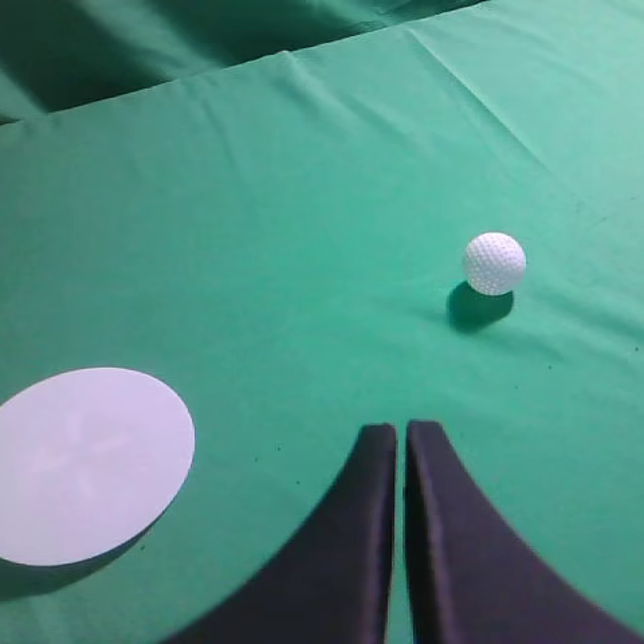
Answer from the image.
relative to the white round plate at pixel [77, 463], is the ball at pixel [494, 260] down or up in the photo
Answer: up
Is the ball at pixel [494, 260] too wide to fit in a gripper that opens to 0.06 m?
Answer: no
Taking the white round plate at pixel [77, 463] as the fixed target, in which direction, right or left, must the ball at pixel [494, 260] travel within the frame?
Answer: left
